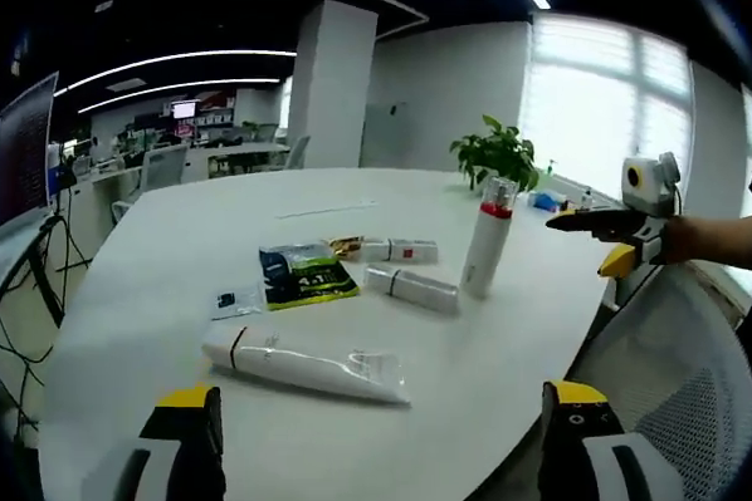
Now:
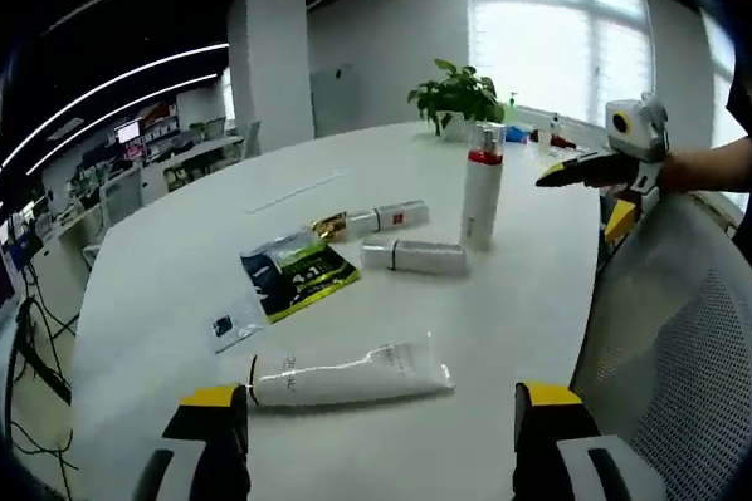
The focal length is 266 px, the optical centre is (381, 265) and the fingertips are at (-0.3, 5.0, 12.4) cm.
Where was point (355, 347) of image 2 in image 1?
[335, 347]
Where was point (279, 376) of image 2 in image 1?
[259, 349]
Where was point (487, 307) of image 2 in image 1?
[466, 346]
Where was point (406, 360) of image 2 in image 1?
[375, 370]
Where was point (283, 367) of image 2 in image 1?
[265, 343]
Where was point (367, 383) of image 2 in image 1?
[335, 378]
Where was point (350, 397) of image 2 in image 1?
[316, 385]
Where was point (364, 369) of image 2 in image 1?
[335, 366]
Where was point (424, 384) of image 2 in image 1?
[385, 393]
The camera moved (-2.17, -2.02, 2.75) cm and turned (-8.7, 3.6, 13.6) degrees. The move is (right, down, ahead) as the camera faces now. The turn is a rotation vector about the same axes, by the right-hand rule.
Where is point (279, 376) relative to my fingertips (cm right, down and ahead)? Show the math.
In image 1: (259, 349)
Lens distortion: large, but it has little effect on this depth
Without the rotation = (259, 349) rotated by (8.7, -3.6, -13.6) degrees = (263, 336)
Shift in y = 336 - 376 = -40 px
Pixels from centre = 336 - 265 = 71 px
Depth = (focal length * move down - pixels from centre * move ahead) / shift = (266 * (-2.02) - 71 * 2.75) / (-40) = (-537.32 - 195.25) / (-40) = -732.57 / (-40) = 18.3 cm
Right of the camera ~ -7.9 cm
Down from the camera ~ 8.6 cm
From the fingertips = (right, down, depth) - fingertips = (-7.9, 8.6, 18.3) - (-0.3, 5.0, 12.4) = (-7.6, 3.6, 5.9) cm
Between the fingers? no
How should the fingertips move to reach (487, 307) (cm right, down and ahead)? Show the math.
In image 1: (466, 346)
Lens distortion: small
Without the rotation = (466, 346) rotated by (8.7, -3.6, -13.6) degrees = (457, 284)
Shift in x = 457 - 487 = -30 px
Pixels from centre = 457 - 381 = 76 px
Depth = (focal length * move right - pixels from centre * move ahead) / shift = (266 * (-2.17) - 76 * 2.75) / (-30) = (-577.22 - 209) / (-30) = -786.22 / (-30) = 26.2 cm
Right of the camera ~ 11.2 cm
Down from the camera ~ 4.4 cm
From the fingertips = (right, down, depth) - fingertips = (11.2, 4.4, 26.2) - (-0.3, 5.0, 12.4) = (11.5, -0.6, 13.8) cm
Between the fingers? no
